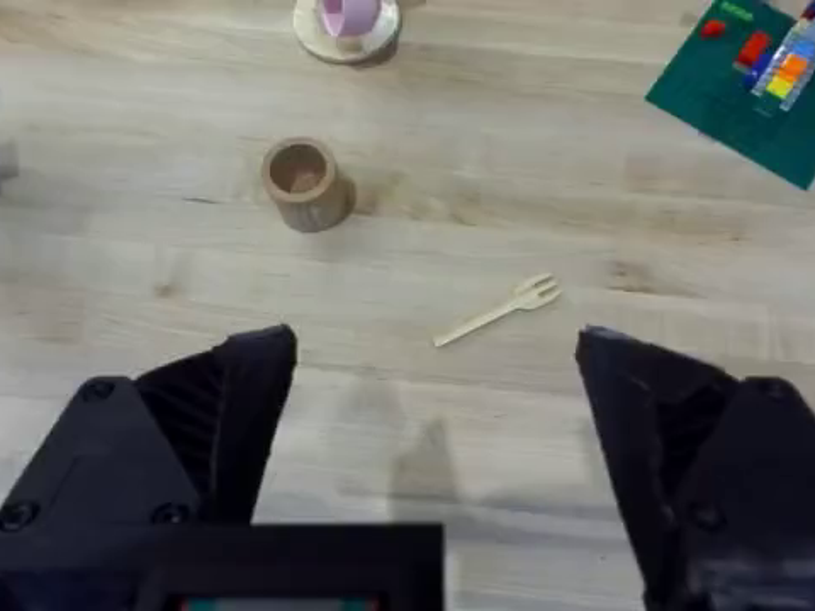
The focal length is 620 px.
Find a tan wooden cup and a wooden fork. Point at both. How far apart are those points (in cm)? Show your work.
Tan wooden cup: pixel (301, 180), depth ~ 51.1 cm
Wooden fork: pixel (498, 313), depth ~ 49.5 cm
Gap in the image plane ~ 19.4 cm
Depth gap = 51.1 - 49.5 = 1.6 cm
Straight-line distance = sqrt(gap in the image plane**2 + depth gap**2) = sqrt(19.4**2 + 1.6**2) = 19.5 cm
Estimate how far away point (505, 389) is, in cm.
48.1
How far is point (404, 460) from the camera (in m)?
0.465
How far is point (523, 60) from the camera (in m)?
0.578
